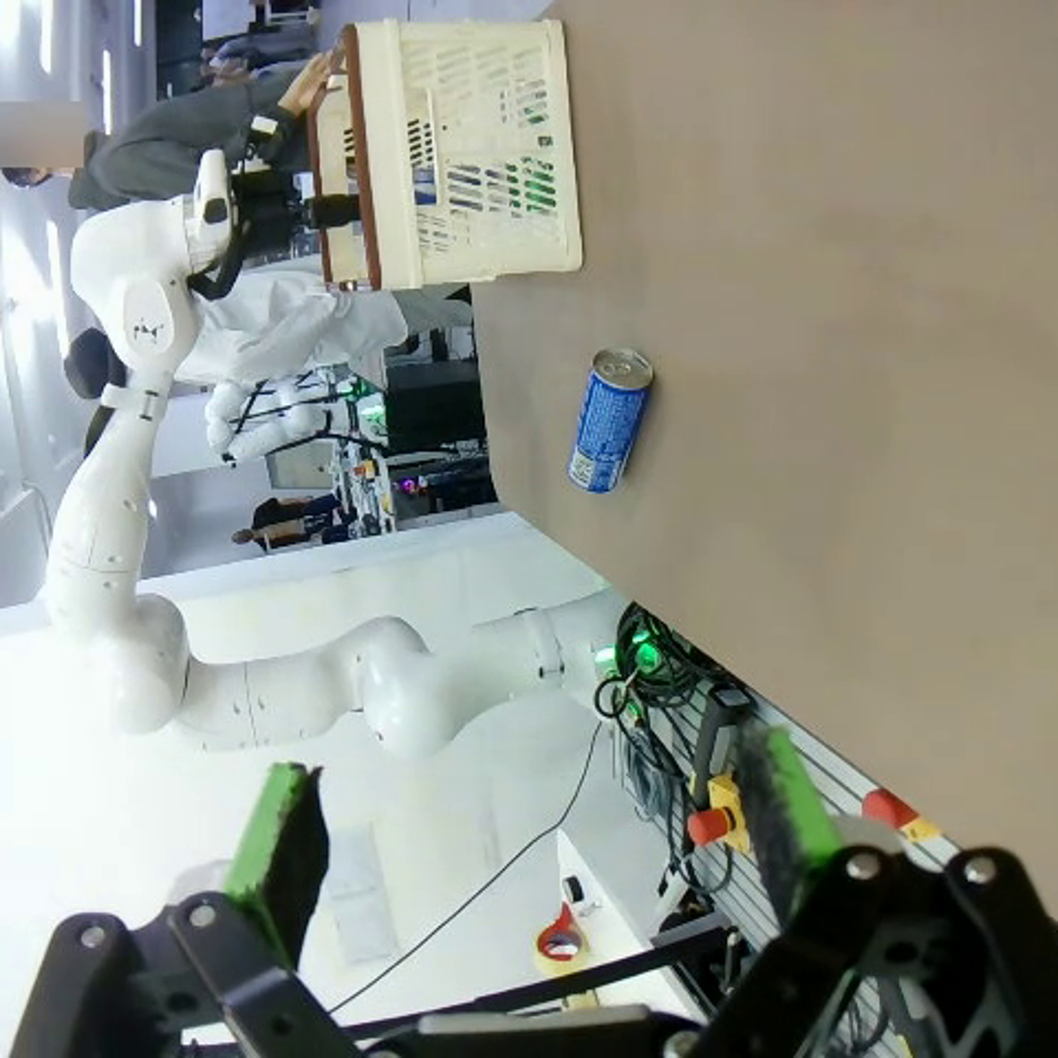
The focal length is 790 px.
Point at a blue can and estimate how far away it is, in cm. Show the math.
Location: (611, 422)
Opposite edges: (589, 489), (629, 352)
Span in the image = sqrt((629 - 589)**2 + (489 - 352)**2) = 143 px
Actual span ~ 13.0 cm
Depth = focal length * actual span / span in the image = 790 * 13.0 / 143 = 71.8 cm
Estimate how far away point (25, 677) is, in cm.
170.2
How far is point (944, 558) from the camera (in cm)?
38.3
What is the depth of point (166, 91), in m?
5.680
